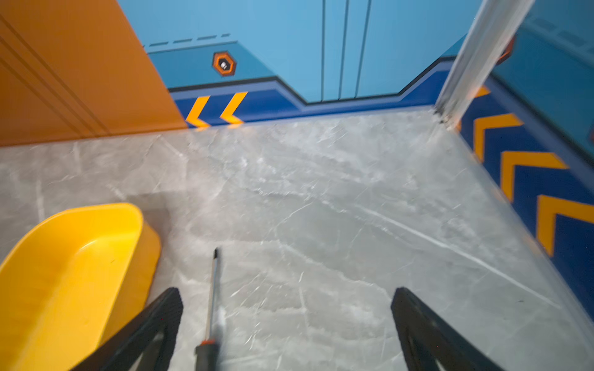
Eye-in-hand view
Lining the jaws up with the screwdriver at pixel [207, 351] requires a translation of 0.086 metres left and 0.158 metres down.
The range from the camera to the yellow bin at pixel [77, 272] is 0.297 metres.
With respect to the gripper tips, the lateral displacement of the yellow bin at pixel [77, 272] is 0.303 metres left.
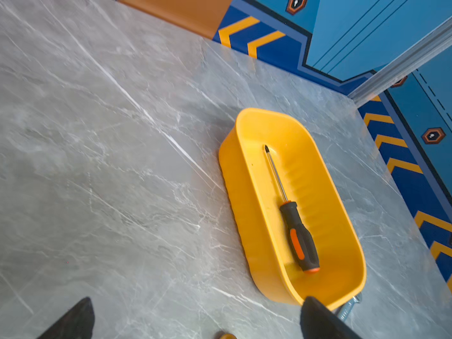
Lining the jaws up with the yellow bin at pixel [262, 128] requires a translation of 0.102 metres right and 0.015 metres up.
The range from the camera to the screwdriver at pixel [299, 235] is 0.307 metres.
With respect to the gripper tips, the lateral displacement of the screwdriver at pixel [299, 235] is 0.144 metres right.
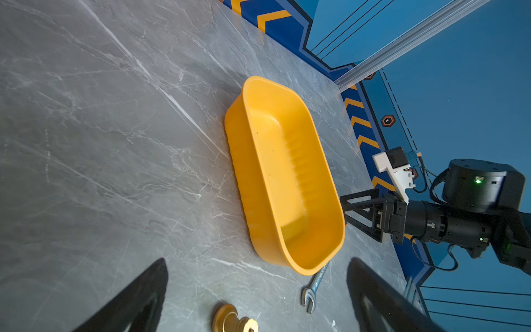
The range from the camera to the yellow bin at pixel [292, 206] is 0.324 metres.
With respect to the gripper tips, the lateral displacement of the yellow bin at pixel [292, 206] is 0.058 metres right.
